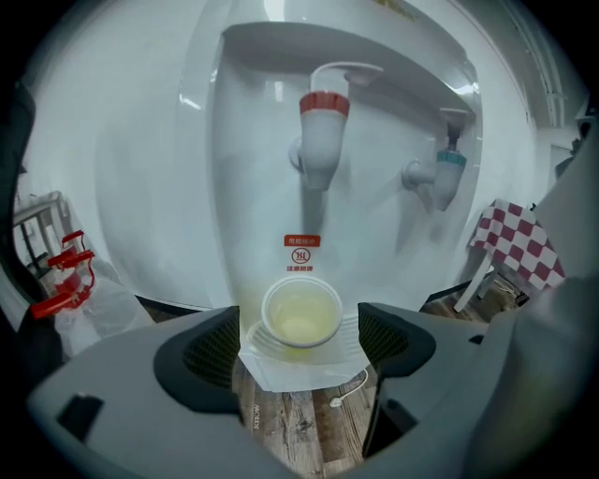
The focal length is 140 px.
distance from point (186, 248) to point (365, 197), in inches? 19.3
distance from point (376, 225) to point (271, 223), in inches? 3.7
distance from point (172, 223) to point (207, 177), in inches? 15.9
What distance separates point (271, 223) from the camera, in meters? 0.111
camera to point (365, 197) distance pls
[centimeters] 11.0
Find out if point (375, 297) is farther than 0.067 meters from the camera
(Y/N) Y.
